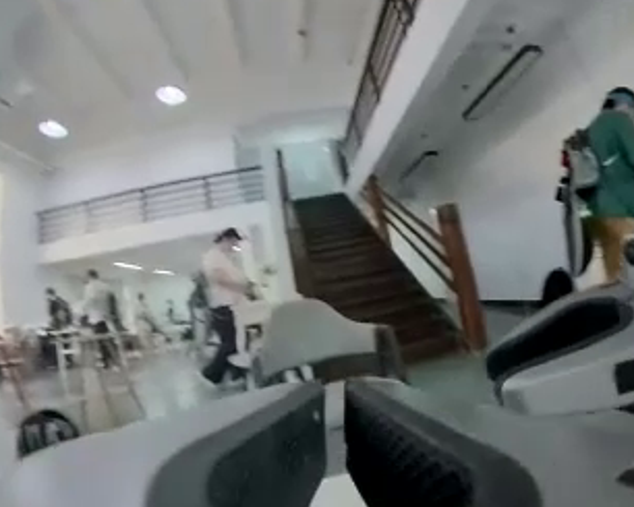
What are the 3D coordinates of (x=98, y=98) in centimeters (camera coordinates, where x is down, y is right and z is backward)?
(-340.5, -494.7, -575.7)

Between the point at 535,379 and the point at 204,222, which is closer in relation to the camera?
the point at 535,379

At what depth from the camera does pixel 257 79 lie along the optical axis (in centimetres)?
653.0

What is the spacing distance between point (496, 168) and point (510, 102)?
2.680 ft

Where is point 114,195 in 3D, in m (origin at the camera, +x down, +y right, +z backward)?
(-1.169, -4.261, -5.910)

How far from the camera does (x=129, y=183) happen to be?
6023 mm

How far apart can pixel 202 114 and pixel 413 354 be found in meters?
6.457

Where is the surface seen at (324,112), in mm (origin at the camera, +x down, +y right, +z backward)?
(-3192, 152, -6669)

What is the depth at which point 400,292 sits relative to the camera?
331.5 centimetres

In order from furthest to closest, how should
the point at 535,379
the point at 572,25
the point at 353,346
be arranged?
the point at 572,25 → the point at 353,346 → the point at 535,379

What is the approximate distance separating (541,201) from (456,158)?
1.586 metres

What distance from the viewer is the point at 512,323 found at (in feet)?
9.538

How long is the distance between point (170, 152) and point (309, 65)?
377.2cm

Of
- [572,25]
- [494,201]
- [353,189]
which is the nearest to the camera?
[572,25]

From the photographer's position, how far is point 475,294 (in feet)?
8.136

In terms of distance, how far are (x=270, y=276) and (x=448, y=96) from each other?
268.9 cm

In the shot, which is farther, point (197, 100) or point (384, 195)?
point (197, 100)

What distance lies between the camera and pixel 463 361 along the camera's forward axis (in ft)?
7.574

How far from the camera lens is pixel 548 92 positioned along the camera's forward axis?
2.282 metres

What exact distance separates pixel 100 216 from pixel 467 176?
6864mm

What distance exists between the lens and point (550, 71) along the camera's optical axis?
85.75 inches

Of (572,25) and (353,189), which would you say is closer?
(572,25)

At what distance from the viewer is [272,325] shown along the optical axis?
1.233 meters
